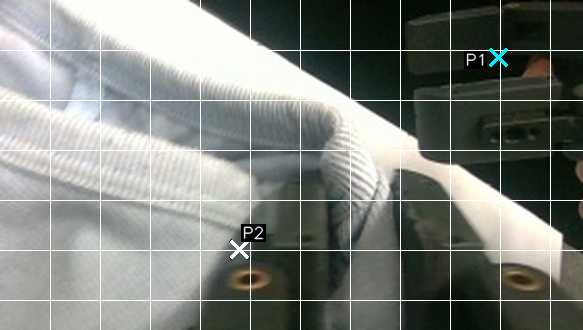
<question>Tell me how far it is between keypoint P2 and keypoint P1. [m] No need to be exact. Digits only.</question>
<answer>0.16</answer>
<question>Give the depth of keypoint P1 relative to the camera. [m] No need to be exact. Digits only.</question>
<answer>0.20</answer>
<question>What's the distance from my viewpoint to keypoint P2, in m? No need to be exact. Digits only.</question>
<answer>0.11</answer>
